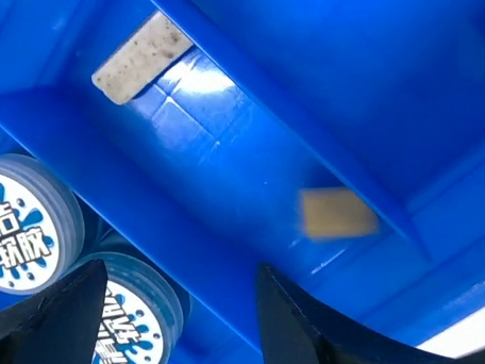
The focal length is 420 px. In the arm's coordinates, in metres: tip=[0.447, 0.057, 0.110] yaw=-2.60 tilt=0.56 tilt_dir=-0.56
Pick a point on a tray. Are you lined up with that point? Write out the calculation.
Tray: at (323, 61)
Going straight down, the gripper lands at: (227, 196)
Offset right in the image ≈ 0.043 m
Offset up in the image ≈ 0.069 m
Image right, in the arm's axes = (cos(yaw), sin(yaw)) = (cos(-2.60), sin(-2.60)) = (-0.857, -0.516)
Image up, in the arm's axes = (-sin(yaw), cos(yaw)) = (0.516, -0.857)
Move = offset right · image right + offset up · image up = 0.043 · (-0.857, -0.516) + 0.069 · (0.516, -0.857) = (-0.001, -0.081) m
Goal = tip + move = (0.447, 0.057) + (-0.001, -0.081) = (0.446, -0.024) m
Length of the move = √((-0.001)² + (-0.081)²) = 0.081 m
Lined up (within 0.02 m)? 0.081 ≥ 0.02, so no
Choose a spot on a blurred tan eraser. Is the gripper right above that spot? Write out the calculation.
Blurred tan eraser: at (336, 213)
Going straight down, the gripper lands at: (227, 196)
Offset right in the image ≈ 0.056 m
Offset up in the image ≈ 0.000 m
Image right, in the arm's axes = (cos(yaw), sin(yaw)) = (cos(-2.60), sin(-2.60)) = (-0.857, -0.516)
Image up, in the arm's axes = (-sin(yaw), cos(yaw)) = (0.516, -0.857)
Move = offset right · image right + offset up · image up = 0.056 · (-0.857, -0.516) + 0.000 · (0.516, -0.857) = (-0.048, -0.029) m
Goal = tip + move = (0.447, 0.057) + (-0.048, -0.029) = (0.399, 0.028) m
Length of the move = √((-0.048)² + (-0.029)²) = 0.056 m
Lined up (within 0.02 m)? 0.056 ≥ 0.02, so no
